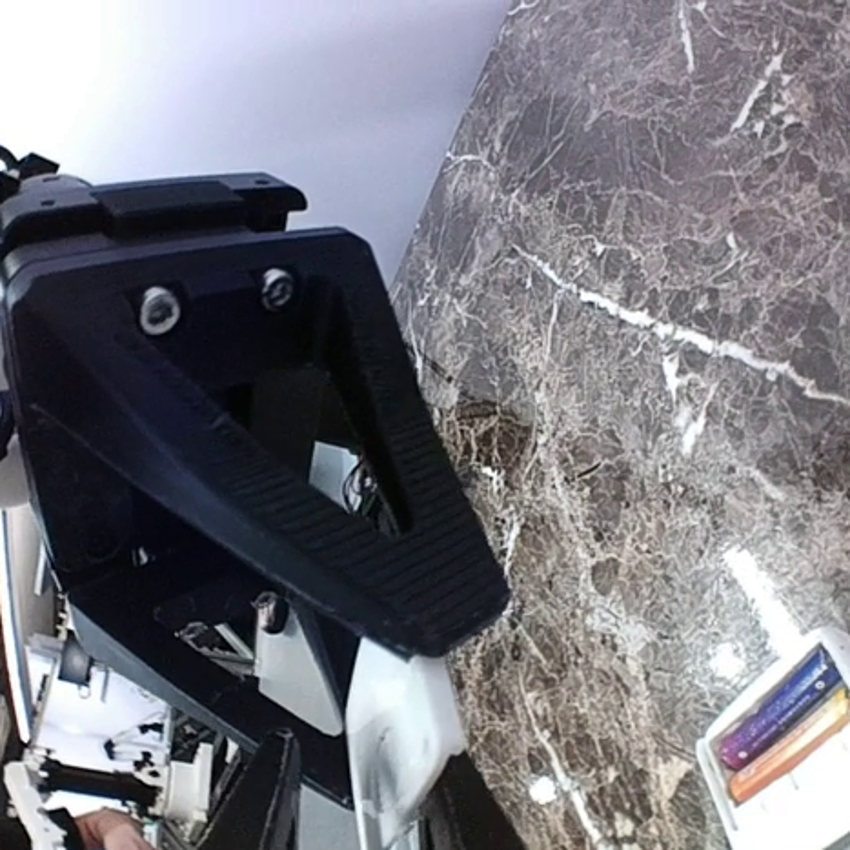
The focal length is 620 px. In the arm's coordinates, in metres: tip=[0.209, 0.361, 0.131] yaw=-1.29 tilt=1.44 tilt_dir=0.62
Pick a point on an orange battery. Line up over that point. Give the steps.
Orange battery: at (832, 718)
Where the gripper would land: (361, 754)
Gap right in the picture ≈ 0.022 m
Gap up in the picture ≈ -0.001 m
Picture right, in the arm's axes = (cos(yaw), sin(yaw)) = (cos(-1.29), sin(-1.29)) = (0.277, -0.961)
Picture up, in the arm's axes = (-sin(yaw), cos(yaw)) = (0.961, 0.277)
Move = gap right · picture right + gap up · picture up = 0.022 · (0.277, -0.961) + (-0.001) · (0.961, 0.277) = (0.005, -0.021) m
New position = tip + move = (0.209, 0.361) + (0.005, -0.021) = (0.214, 0.340) m
Distance to move = √(0.005² + (-0.021)²) = 0.022 m
Already lined up (within 0.02 m)? 0.022 ≥ 0.02, so no
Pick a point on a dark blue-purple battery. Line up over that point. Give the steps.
Dark blue-purple battery: at (807, 687)
Where the gripper would land: (361, 754)
Gap right in the picture ≈ 0.017 m
Gap up in the picture ≈ 0.010 m
Picture right, in the arm's axes = (cos(yaw), sin(yaw)) = (cos(-1.29), sin(-1.29)) = (0.277, -0.961)
Picture up, in the arm's axes = (-sin(yaw), cos(yaw)) = (0.961, 0.277)
Move = gap right · picture right + gap up · picture up = 0.017 · (0.277, -0.961) + 0.010 · (0.961, 0.277) = (0.014, -0.014) m
New position = tip + move = (0.209, 0.361) + (0.014, -0.014) = (0.223, 0.347) m
Distance to move = √(0.014² + (-0.014)²) = 0.01980 m
Already lined up (within 0.02 m)? 0.01980 < 0.02, so yes
